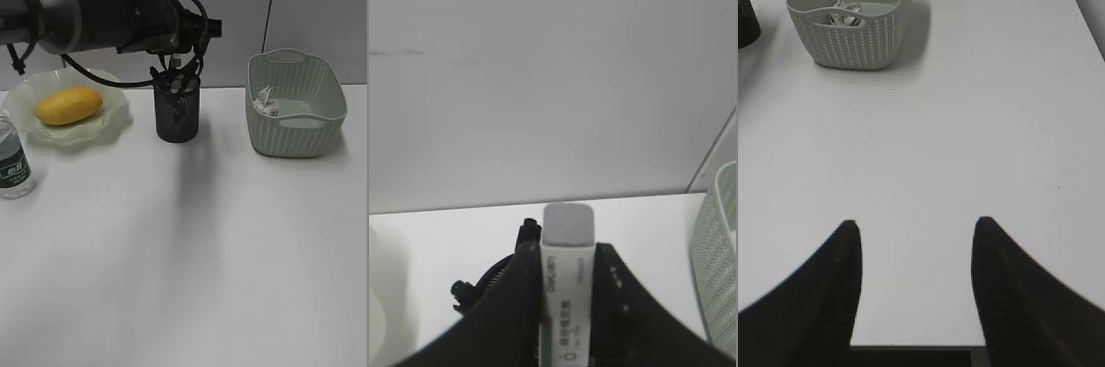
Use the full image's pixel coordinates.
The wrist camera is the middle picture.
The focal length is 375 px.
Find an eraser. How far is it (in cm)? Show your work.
Pixel: (567, 287)
Edge pixels: (543, 284), (591, 285)
Apparent size = √((591 − 543)² + (285 − 284)²) = 48 px
Actual size ≈ 1.3 cm
Distance = focal length × actual size / apparent size = 375 × 1.3 / 48 = 10.2 cm
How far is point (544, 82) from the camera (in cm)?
25.4
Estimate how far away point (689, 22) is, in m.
0.236
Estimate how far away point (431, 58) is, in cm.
22.7
